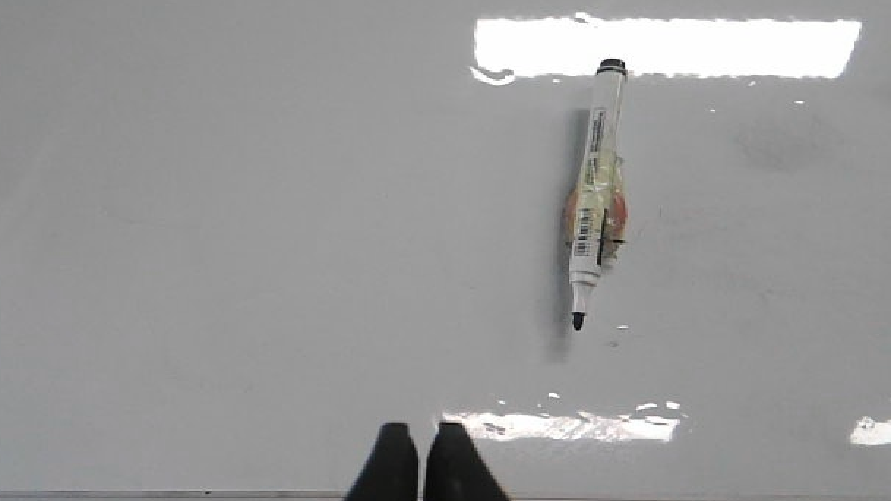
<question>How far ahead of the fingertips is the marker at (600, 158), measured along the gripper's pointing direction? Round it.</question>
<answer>24 centimeters</answer>
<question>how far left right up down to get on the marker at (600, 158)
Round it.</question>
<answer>9 centimeters right / 0 centimeters up</answer>
